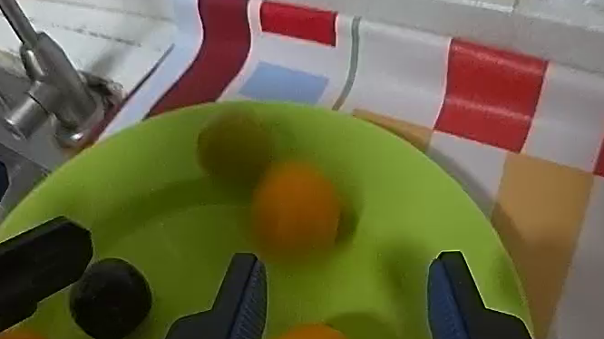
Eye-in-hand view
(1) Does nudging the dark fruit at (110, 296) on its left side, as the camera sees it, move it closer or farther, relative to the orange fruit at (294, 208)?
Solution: closer
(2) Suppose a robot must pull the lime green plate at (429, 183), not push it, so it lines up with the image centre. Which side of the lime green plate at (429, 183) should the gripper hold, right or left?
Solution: left
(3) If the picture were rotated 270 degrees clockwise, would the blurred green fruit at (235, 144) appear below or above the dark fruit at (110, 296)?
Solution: above
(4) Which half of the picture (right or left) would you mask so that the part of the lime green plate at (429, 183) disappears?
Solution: right
